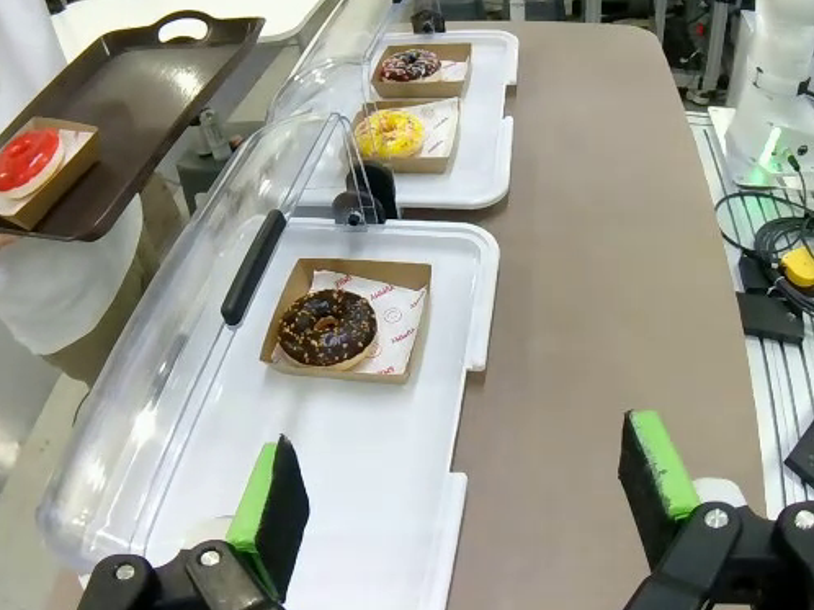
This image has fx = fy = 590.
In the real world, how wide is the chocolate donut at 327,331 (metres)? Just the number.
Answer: 0.091
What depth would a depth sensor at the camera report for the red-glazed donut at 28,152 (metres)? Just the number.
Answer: 0.475
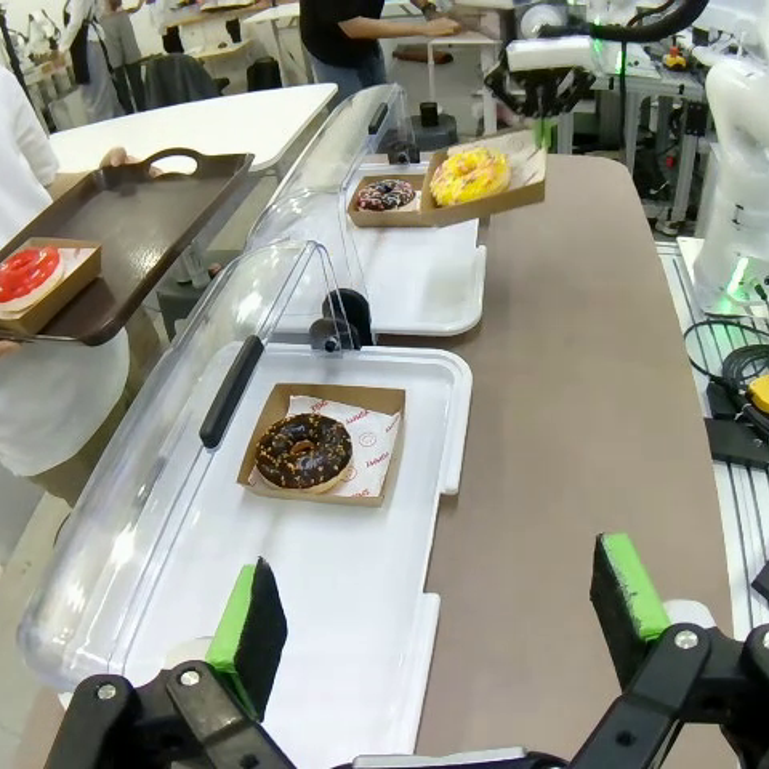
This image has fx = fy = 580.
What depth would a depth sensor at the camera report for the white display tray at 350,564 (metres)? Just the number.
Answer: 0.480
